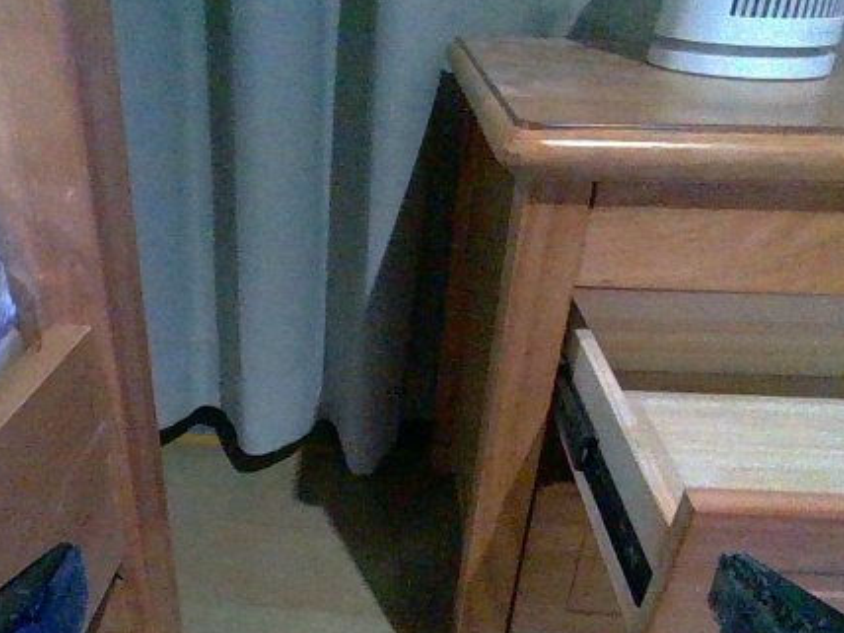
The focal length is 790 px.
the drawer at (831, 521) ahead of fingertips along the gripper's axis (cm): 13.1
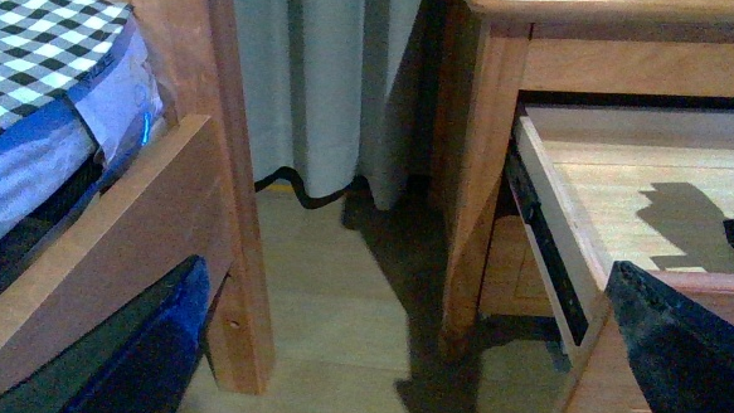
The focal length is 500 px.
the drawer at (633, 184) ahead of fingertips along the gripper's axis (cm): 25.6
